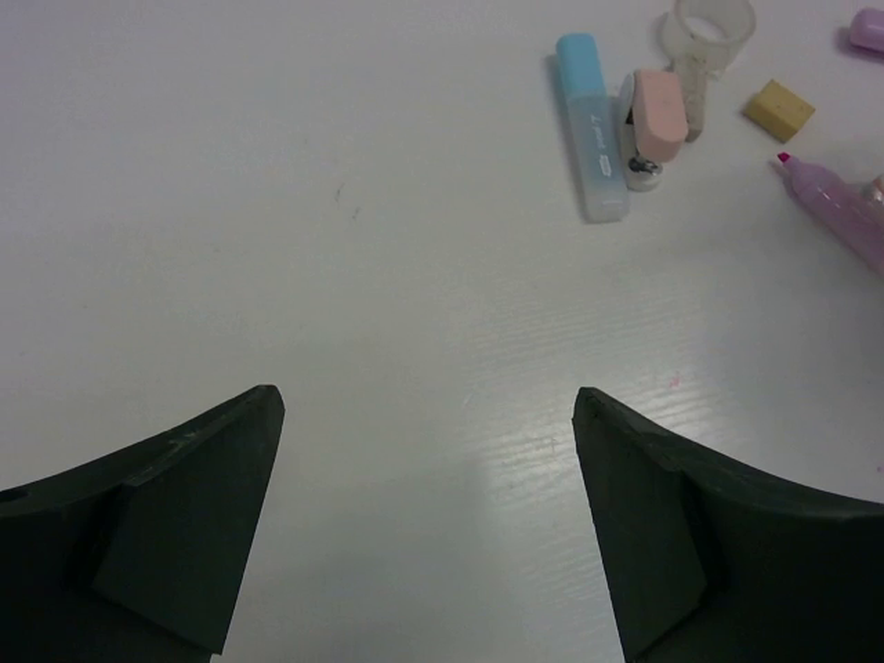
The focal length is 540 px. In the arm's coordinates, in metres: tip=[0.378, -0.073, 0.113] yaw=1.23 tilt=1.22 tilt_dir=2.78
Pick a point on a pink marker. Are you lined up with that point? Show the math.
Pink marker: at (833, 200)
Going straight down, the gripper lands at: (427, 451)
Gap right in the picture ≈ 0.228 m
Gap up in the picture ≈ 0.135 m
Picture right, in the arm's axes = (cos(yaw), sin(yaw)) = (cos(1.23), sin(1.23)) = (0.334, 0.942)
Picture up, in the arm's axes = (-sin(yaw), cos(yaw)) = (-0.942, 0.334)
Move = gap right × picture right + gap up × picture up = 0.228 × (0.334, 0.942) + 0.135 × (-0.942, 0.334) = (-0.051, 0.260) m
Target = tip + move = (0.378, -0.073) + (-0.051, 0.260) = (0.327, 0.187) m
Distance to move = √((-0.051)² + 0.260²) = 0.265 m
Lined up (within 0.02 m)? 0.265 ≥ 0.02, so no
